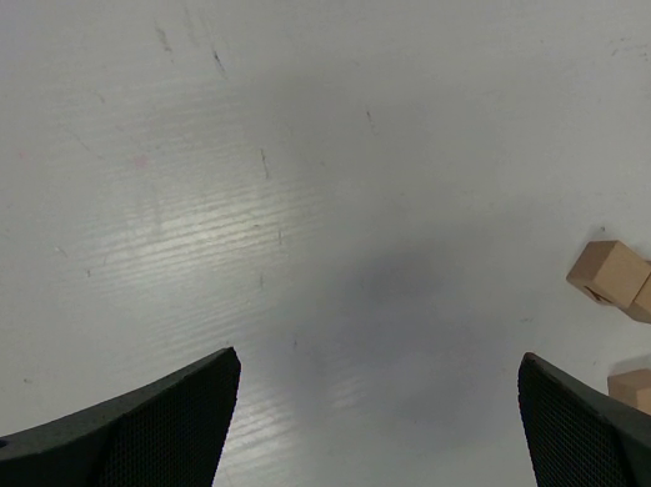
Prompt: How far forward must the end effector still travel before its fingertips draw level with the tan wooden block at (609, 274)?
A. 9 inches B. 4 inches
Response: B.

Prompt: What's the horizontal offset of the tan wooden block at (609, 274) from the tool tip in this view?
A. left by 5 inches B. right by 5 inches
Response: B.

